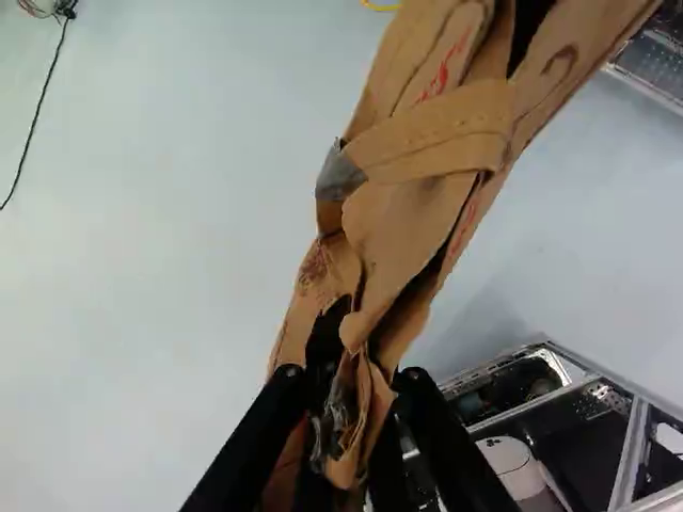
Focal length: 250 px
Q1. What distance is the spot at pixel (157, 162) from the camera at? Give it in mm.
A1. about 1066 millimetres

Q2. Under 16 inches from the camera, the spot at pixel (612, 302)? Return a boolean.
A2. false

